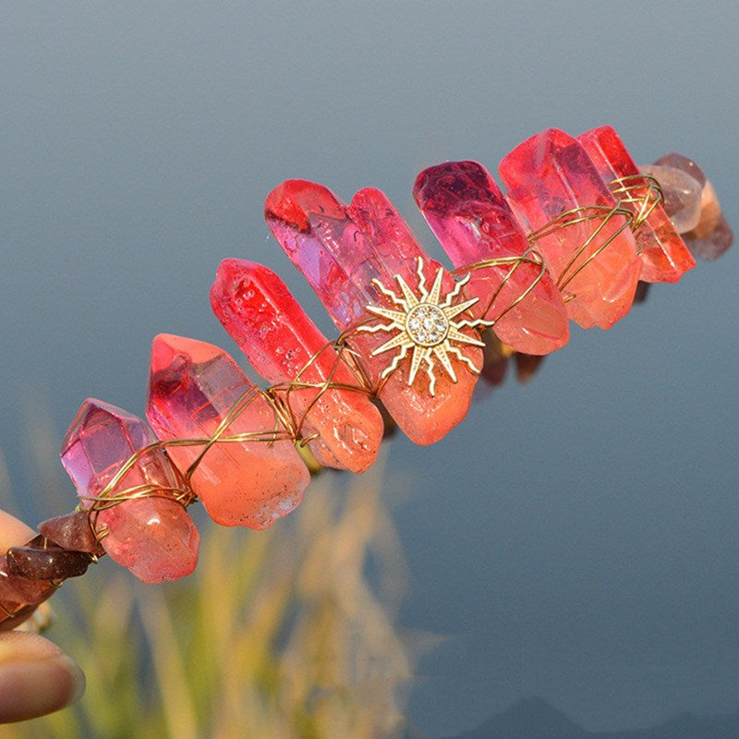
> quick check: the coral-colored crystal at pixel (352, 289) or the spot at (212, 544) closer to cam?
coral-colored crystal at pixel (352, 289)
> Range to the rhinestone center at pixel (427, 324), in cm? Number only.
28.7
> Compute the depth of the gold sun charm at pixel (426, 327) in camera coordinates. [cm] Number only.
28.7
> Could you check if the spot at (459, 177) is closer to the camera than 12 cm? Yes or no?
No.
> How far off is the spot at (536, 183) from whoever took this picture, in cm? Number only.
30.2
